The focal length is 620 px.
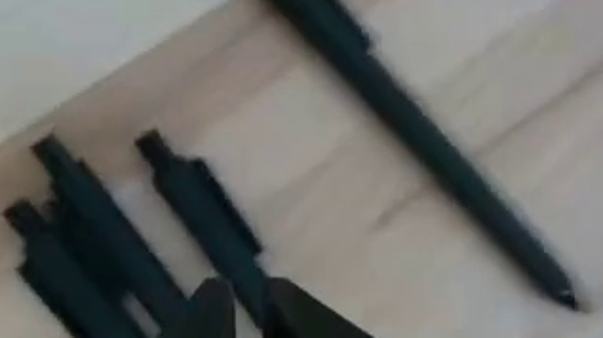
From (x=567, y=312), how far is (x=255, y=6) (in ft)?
0.461

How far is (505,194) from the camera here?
19.7 cm

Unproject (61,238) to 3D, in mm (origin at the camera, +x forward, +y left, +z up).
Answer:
(139, 57, -17)

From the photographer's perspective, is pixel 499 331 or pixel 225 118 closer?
pixel 225 118

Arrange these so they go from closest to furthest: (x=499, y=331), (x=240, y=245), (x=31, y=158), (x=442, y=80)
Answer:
(x=31, y=158)
(x=240, y=245)
(x=442, y=80)
(x=499, y=331)

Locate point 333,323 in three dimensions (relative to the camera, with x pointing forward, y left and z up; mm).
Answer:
(85, -4, -21)

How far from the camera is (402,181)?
18.2 cm

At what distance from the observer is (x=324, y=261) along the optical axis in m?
0.175

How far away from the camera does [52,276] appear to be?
13.9 centimetres

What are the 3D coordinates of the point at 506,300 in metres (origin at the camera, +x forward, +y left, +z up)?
(0.203, -0.062, -0.041)

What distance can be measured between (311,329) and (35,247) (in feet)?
0.276

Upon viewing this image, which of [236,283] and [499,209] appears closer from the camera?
[236,283]

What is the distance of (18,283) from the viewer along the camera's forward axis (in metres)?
0.140

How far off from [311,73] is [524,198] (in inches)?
3.14

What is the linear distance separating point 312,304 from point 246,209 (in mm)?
73

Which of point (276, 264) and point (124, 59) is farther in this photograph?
point (276, 264)

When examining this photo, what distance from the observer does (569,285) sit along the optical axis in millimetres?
208

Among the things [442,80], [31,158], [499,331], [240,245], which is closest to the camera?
[31,158]

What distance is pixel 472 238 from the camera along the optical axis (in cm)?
19.4

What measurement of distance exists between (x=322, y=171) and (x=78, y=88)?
68 mm

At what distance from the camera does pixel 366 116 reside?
0.174m

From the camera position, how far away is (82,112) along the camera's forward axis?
14.2cm

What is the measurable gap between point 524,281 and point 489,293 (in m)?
0.013
